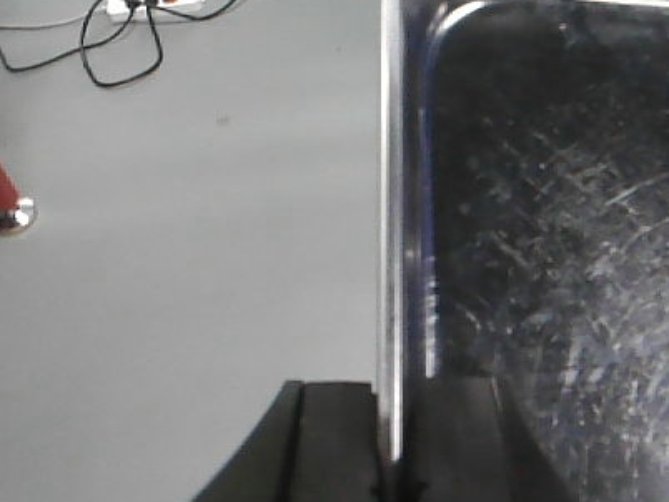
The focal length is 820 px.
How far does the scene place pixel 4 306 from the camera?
1.481 meters

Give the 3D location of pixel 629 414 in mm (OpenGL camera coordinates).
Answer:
(58, -32, -163)

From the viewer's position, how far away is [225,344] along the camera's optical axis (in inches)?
54.33

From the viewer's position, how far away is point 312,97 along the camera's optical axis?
1.770m

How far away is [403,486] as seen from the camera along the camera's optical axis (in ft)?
0.322

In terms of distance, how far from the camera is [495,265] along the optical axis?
0.172 meters

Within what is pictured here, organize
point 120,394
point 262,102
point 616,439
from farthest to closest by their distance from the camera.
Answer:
point 262,102 > point 120,394 > point 616,439

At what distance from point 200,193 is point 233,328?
33.1 centimetres

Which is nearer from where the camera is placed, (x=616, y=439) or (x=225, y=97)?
(x=616, y=439)

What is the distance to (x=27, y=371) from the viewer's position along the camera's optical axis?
4.555 ft

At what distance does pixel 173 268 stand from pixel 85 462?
0.361m

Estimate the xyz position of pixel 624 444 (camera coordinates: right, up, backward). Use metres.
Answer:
(0.056, -0.037, -0.160)

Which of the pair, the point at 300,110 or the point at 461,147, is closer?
the point at 461,147

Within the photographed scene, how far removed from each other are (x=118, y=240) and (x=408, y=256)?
1.453 m

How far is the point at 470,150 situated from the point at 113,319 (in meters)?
1.319

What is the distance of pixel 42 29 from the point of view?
2.037 metres

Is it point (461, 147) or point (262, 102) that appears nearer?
point (461, 147)

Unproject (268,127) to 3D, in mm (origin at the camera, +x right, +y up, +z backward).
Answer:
(-137, 260, -1717)

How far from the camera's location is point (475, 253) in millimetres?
174

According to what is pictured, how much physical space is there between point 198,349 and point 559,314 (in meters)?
1.248

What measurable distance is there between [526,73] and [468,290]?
0.193 ft

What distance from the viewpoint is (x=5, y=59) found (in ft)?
6.499

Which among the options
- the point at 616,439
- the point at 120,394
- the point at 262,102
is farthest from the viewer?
the point at 262,102
